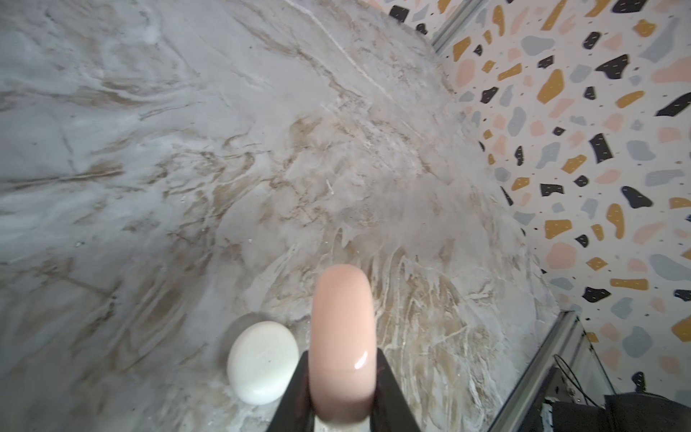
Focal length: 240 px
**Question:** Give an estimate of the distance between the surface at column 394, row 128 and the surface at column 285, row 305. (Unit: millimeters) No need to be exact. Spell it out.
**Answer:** Three hundred twenty-two millimetres

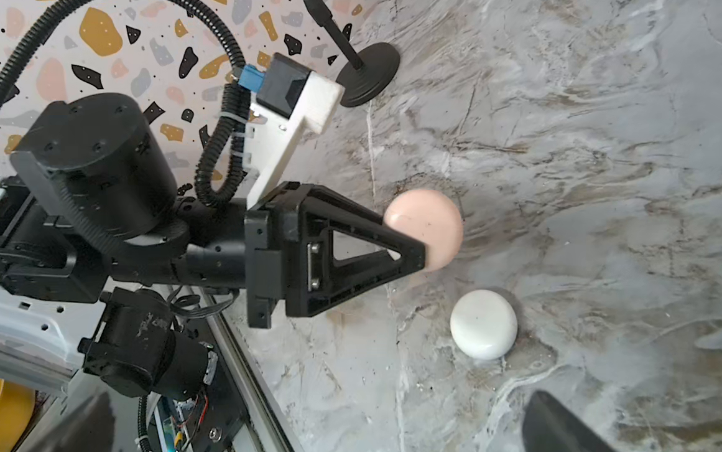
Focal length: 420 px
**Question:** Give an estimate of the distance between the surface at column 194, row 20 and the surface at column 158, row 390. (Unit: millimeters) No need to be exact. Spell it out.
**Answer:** Five hundred twenty-nine millimetres

